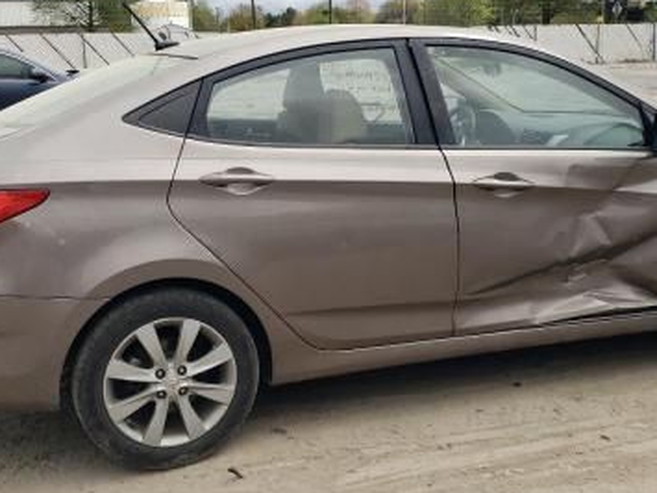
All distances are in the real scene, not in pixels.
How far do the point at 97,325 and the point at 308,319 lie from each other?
2.66ft

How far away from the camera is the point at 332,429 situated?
4.11 metres

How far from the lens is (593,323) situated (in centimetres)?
435

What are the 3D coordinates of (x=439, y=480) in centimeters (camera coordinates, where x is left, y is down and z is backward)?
(-40, 85, -360)

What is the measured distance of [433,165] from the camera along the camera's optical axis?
3993 mm

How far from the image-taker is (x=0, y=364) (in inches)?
138

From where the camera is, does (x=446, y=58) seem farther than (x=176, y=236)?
Yes

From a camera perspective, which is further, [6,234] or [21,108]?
[21,108]

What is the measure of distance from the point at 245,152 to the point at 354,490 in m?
1.32

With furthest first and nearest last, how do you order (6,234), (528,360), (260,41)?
(528,360) → (260,41) → (6,234)

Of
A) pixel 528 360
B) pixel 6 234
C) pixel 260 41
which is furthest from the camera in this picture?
pixel 528 360

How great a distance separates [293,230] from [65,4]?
58736 millimetres

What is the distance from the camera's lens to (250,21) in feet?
217

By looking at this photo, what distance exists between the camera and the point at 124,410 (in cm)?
361

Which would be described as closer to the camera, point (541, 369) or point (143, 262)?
point (143, 262)

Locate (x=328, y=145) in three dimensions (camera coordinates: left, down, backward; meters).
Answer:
(0.00, -0.40, -3.92)

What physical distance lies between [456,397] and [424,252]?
77cm

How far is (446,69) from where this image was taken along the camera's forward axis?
4.21 metres

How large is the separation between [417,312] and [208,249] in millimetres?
934

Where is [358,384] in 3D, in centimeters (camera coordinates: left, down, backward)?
(-14, 64, -458)

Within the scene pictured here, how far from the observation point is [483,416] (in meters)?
4.15

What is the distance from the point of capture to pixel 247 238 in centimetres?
370

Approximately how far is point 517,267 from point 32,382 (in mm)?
1990
